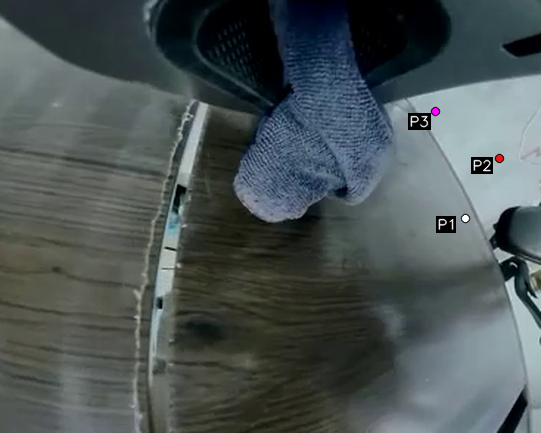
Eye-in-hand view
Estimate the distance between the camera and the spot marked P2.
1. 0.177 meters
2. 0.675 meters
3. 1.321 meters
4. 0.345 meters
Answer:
2
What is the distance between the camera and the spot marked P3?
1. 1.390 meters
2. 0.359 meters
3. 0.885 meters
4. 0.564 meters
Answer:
4
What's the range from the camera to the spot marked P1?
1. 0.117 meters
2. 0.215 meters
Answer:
2
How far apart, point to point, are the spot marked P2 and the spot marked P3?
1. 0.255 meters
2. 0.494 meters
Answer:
2
